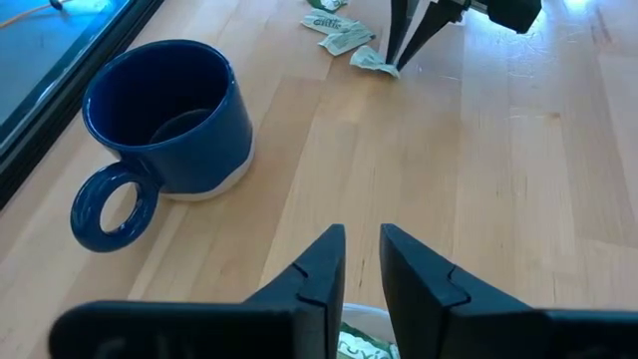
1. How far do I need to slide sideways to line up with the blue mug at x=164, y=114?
Left 15.3cm.
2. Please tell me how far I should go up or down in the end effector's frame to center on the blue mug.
Up 1.5cm.
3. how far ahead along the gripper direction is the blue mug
Roughly 19.8cm.
